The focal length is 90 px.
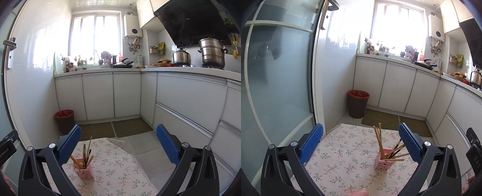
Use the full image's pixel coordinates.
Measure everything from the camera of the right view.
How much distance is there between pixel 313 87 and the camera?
1.164ft

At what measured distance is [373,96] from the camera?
1292 mm

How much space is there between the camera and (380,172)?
33.7cm

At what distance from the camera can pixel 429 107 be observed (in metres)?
1.12

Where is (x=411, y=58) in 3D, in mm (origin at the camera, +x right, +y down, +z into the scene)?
(872, -709, 1341)

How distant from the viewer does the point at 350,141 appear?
1.661 feet

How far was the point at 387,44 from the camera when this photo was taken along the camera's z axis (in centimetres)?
149.3

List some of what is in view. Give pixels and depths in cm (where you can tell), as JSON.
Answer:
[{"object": "red liner", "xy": [359, 94]}, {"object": "pink perforated holder", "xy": [385, 163], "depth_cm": 32.7}, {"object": "floral tablecloth", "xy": [339, 151], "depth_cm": 43.4}, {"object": "frosted glass door", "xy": [278, 90]}]

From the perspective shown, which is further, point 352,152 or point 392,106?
point 392,106

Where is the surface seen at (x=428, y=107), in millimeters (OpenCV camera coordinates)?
(1000, 128, 1122)

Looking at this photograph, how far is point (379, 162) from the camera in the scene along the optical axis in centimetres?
32.3

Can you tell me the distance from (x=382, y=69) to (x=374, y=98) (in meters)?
0.42

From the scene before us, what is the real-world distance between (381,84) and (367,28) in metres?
1.06

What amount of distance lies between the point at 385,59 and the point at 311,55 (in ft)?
3.14

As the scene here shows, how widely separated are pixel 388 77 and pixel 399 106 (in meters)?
0.45

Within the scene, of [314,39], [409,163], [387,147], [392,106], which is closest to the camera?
[314,39]

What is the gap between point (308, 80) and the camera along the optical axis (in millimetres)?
334

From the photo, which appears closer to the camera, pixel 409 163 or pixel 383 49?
pixel 409 163
